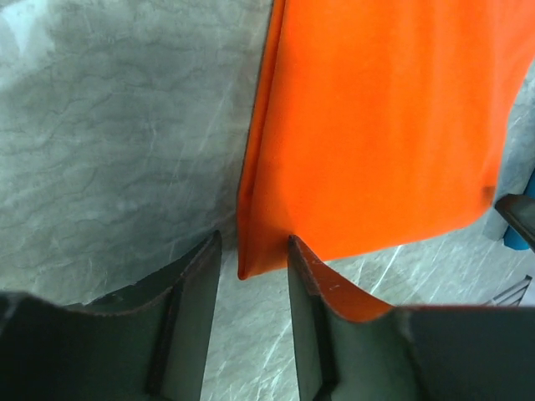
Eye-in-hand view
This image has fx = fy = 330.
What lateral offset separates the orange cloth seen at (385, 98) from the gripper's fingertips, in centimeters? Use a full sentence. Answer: In the left-right direction, the orange cloth seen at (385, 98) is displaced from the claw by 6.4 cm right.
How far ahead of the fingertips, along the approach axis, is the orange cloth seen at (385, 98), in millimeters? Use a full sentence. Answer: The forward distance from the fingertips along the approach axis to the orange cloth seen at (385, 98) is 61 mm.
